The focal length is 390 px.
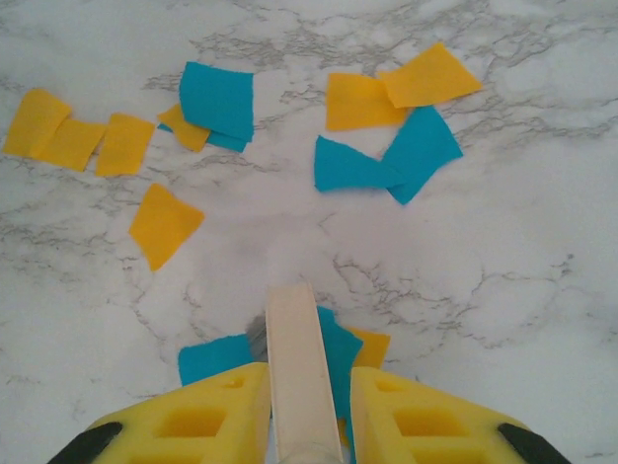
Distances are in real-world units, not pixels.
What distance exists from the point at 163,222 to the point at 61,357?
0.111 meters

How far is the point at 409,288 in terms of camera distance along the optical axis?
244mm

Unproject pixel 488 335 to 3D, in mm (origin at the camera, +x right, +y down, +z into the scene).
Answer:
(107, 62, 230)

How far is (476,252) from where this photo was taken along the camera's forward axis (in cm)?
24.6

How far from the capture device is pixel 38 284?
0.273 metres

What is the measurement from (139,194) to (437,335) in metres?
0.229

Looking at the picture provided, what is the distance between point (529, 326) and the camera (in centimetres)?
22.9

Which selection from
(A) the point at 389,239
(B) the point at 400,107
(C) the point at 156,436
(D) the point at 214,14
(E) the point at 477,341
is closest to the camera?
(C) the point at 156,436

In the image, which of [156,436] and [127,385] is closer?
[156,436]

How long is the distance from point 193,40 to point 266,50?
66 millimetres

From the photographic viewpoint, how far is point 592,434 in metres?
0.208

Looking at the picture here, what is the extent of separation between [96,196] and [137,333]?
0.363 ft

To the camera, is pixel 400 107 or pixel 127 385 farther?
pixel 400 107

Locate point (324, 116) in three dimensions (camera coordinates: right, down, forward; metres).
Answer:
(0.011, -0.086, 0.290)

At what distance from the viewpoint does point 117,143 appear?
0.303m

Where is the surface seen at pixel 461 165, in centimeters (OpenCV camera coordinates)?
(10.4, -4.5, 26.5)

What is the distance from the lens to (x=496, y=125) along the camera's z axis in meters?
0.271

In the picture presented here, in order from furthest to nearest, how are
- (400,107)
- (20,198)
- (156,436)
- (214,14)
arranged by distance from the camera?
(214,14), (20,198), (400,107), (156,436)

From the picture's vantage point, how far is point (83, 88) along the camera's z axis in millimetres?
325

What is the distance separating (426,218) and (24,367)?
0.936 ft

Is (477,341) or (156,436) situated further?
(477,341)

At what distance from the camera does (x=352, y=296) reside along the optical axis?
0.808 feet

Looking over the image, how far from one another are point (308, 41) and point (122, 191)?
0.187m
